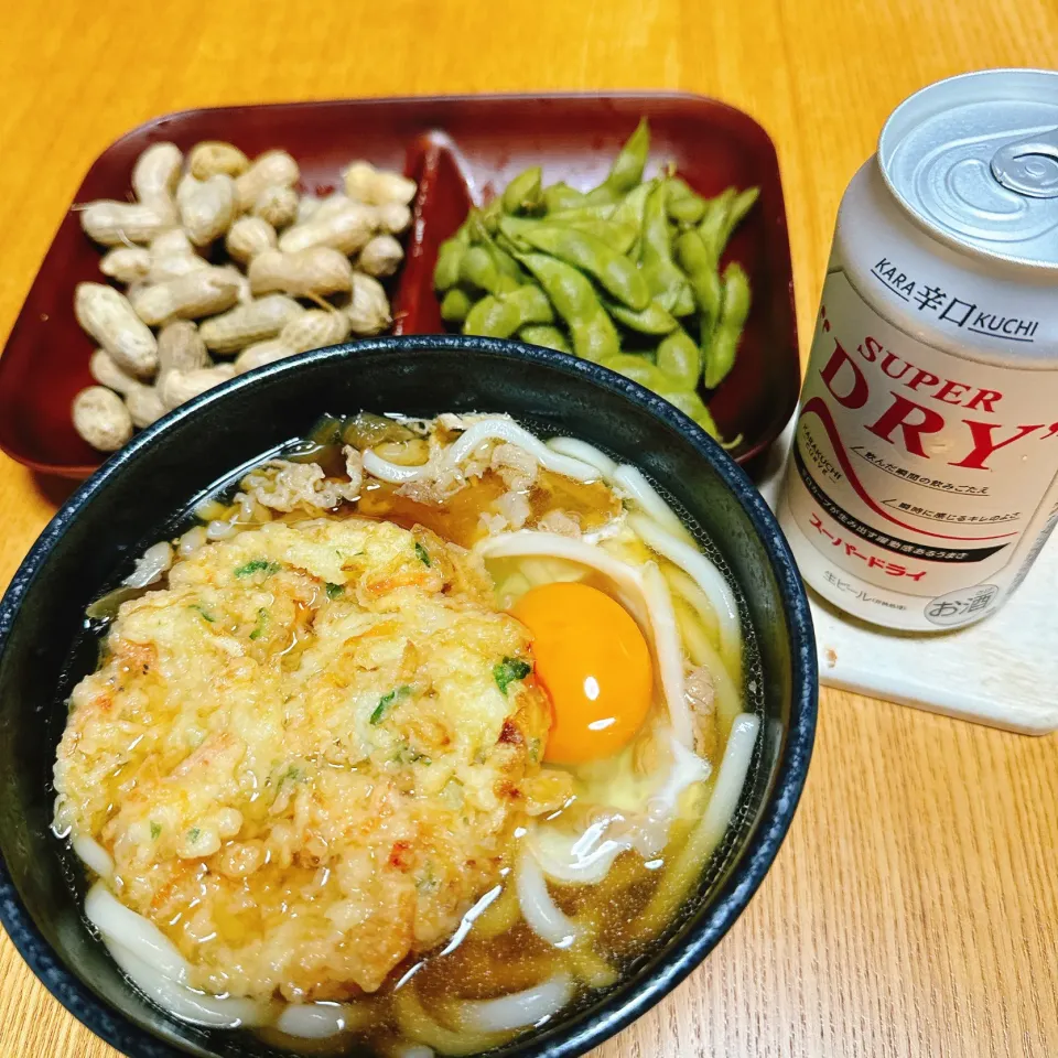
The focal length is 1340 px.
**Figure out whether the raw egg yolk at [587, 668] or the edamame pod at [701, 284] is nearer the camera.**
Looks like the raw egg yolk.

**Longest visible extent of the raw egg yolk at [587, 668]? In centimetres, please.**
That's around 3.8 centimetres.

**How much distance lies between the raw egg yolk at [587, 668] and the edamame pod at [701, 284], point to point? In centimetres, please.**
Around 14.7 centimetres.

